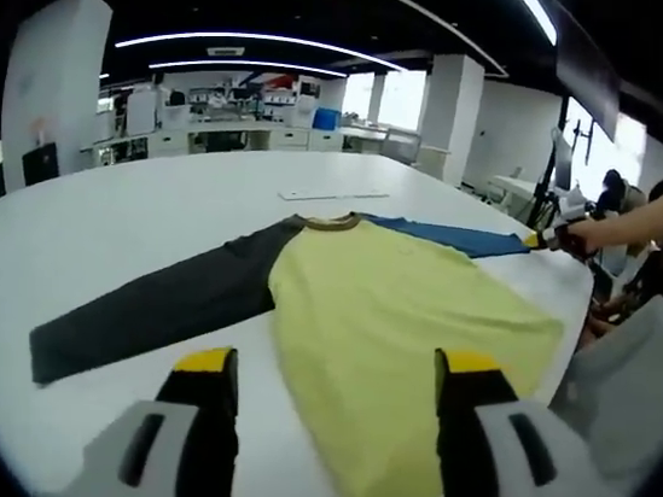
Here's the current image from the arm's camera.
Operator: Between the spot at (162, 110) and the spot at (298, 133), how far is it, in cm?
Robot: 137.9 cm
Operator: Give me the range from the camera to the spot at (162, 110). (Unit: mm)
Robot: 1668 mm
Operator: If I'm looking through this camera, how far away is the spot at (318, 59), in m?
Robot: 5.457 m
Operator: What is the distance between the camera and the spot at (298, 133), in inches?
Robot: 92.2 in
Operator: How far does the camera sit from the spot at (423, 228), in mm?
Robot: 500 mm
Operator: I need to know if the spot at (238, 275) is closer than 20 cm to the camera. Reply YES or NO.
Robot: NO
